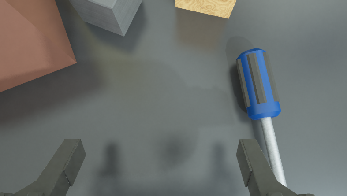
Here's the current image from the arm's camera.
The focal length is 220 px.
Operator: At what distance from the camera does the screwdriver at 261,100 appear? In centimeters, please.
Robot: 15.4 cm
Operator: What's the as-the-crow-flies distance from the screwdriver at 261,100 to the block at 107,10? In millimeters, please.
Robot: 129 mm
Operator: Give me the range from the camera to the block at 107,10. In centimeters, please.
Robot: 15.7 cm
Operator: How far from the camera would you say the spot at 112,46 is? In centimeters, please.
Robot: 19.0 cm
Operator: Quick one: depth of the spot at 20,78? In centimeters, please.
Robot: 17.4 cm
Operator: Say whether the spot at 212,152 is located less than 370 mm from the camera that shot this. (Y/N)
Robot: Y
